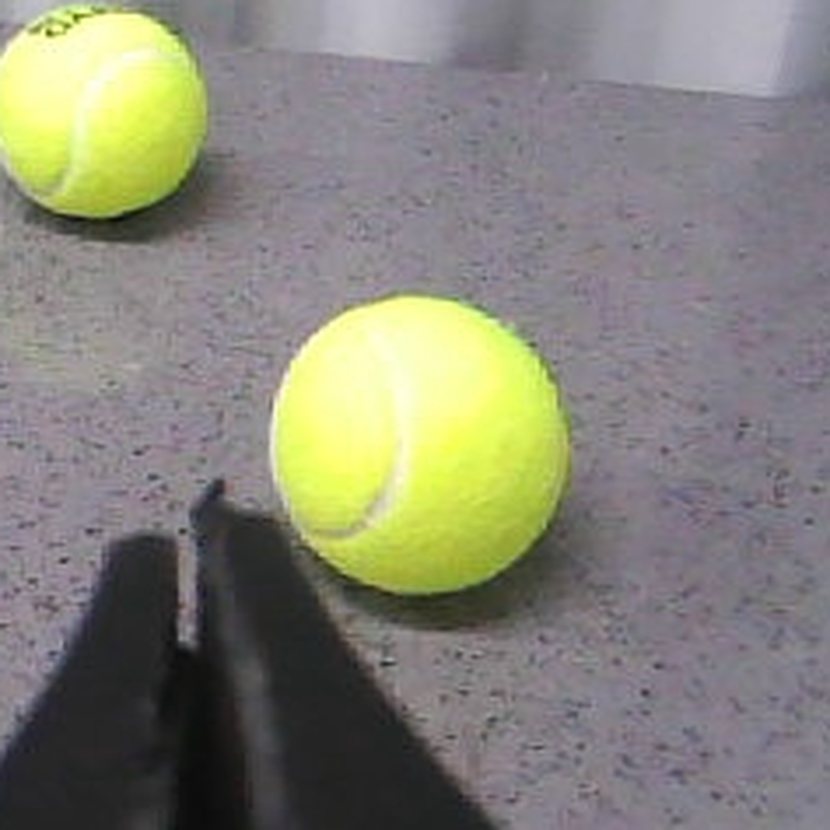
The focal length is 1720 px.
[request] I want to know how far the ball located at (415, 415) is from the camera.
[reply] Roughly 370 millimetres.
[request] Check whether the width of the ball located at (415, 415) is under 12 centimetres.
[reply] Yes.
